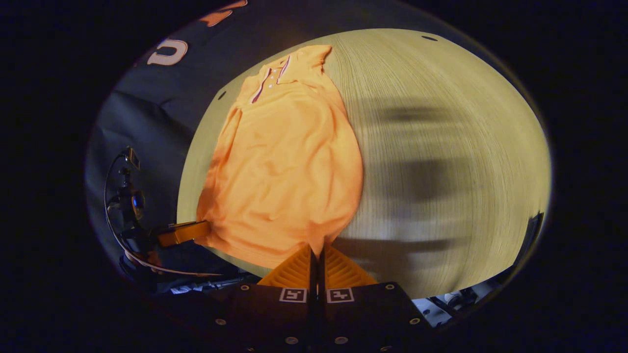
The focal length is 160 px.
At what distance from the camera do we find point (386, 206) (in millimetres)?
129

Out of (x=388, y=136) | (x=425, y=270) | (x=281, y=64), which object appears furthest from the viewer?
(x=281, y=64)

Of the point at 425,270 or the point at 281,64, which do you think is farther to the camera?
the point at 281,64

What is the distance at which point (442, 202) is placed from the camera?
105mm

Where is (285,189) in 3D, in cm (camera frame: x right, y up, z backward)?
(-3.4, -1.1, -17.4)

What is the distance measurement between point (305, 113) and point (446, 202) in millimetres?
200

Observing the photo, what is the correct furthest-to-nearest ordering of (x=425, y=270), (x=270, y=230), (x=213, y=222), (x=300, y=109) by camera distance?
(x=213, y=222) → (x=300, y=109) → (x=270, y=230) → (x=425, y=270)

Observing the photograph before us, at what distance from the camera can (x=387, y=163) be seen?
13.9cm

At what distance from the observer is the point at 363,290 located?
0.061m

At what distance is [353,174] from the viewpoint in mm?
145

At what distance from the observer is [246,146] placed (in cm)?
23.2

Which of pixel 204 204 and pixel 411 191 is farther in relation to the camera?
pixel 204 204

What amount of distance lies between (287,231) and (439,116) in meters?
0.224

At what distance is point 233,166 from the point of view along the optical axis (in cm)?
23.5

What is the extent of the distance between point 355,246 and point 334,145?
0.381ft

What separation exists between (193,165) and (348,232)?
51.0cm

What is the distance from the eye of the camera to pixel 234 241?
19.2cm

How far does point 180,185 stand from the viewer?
0.448 meters

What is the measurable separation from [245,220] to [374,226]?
0.160 metres

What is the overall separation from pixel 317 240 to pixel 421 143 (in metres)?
0.148

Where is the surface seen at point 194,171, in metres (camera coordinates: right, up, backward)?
(-0.369, 0.032, -0.377)

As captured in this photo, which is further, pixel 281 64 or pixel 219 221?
pixel 281 64

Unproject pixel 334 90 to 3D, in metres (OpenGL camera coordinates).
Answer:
(0.027, 0.142, -0.186)
